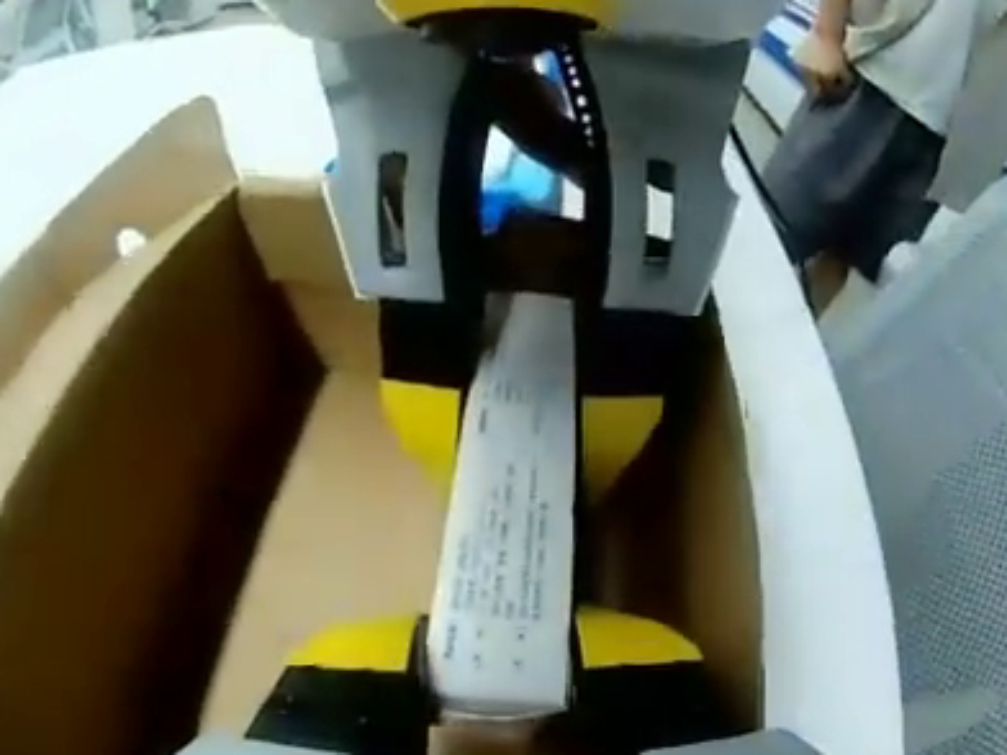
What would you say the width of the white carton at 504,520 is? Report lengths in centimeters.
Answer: 2.7 cm
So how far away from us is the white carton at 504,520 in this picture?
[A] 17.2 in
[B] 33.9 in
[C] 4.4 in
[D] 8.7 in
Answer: C
